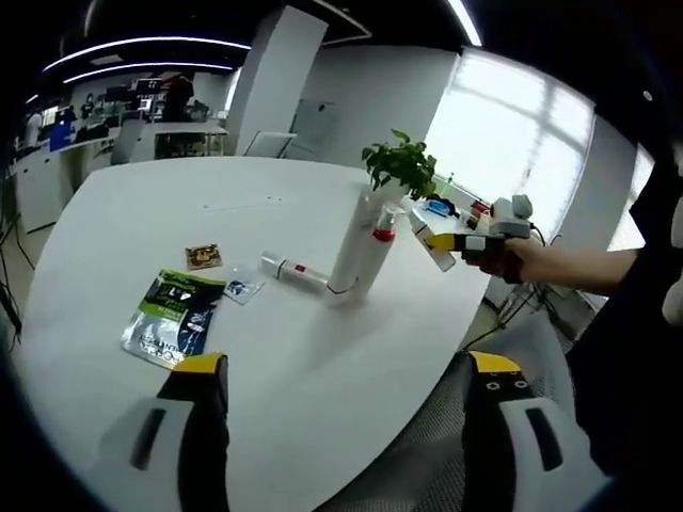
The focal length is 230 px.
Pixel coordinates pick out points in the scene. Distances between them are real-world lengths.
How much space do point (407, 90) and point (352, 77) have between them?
946 mm

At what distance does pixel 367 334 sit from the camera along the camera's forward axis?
32.4 cm

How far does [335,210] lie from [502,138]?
2.246 m

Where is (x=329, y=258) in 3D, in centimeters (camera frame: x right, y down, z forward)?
(-3.5, 0.8, 46.6)

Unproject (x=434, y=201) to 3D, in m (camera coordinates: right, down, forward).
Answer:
(0.527, -0.319, 1.239)

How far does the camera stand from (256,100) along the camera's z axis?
2122 millimetres

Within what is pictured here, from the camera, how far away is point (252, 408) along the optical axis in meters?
0.179

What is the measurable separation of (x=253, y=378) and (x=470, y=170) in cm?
257.1

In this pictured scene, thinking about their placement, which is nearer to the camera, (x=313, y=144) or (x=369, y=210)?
(x=369, y=210)

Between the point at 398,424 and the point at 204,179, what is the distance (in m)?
0.818

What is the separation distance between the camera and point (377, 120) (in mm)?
2542

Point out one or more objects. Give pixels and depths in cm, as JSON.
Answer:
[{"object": "white table", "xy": [160, 214], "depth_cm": 38.7}, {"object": "tall tube", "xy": [358, 240], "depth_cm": 28.9}, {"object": "green pouch", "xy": [173, 317], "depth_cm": 22.1}]

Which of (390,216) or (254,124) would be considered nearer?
(390,216)

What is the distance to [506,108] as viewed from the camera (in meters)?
1.563

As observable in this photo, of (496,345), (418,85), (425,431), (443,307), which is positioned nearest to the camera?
(425,431)

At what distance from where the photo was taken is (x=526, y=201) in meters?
0.271

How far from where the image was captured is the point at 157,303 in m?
0.222

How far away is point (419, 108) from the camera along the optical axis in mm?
2179
